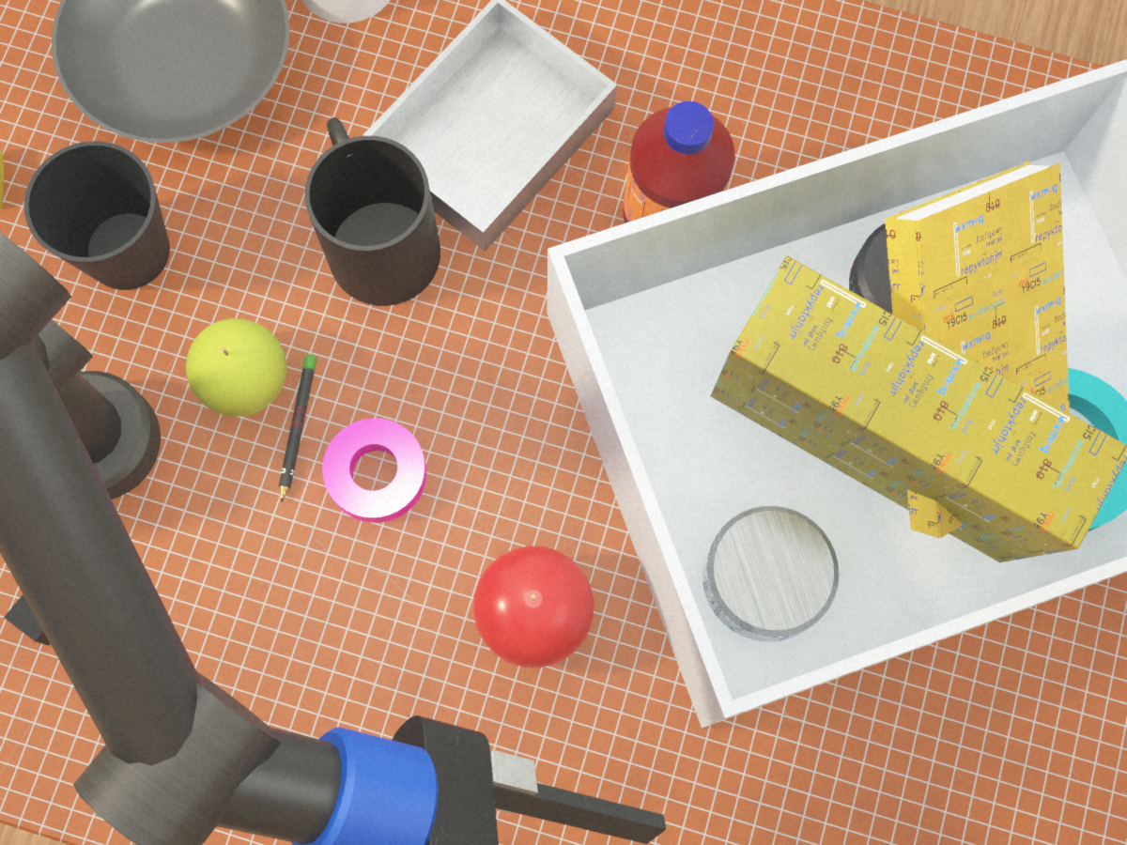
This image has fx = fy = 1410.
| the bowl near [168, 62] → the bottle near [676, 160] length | 39.5 cm. |
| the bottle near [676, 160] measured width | 6.9 cm. |
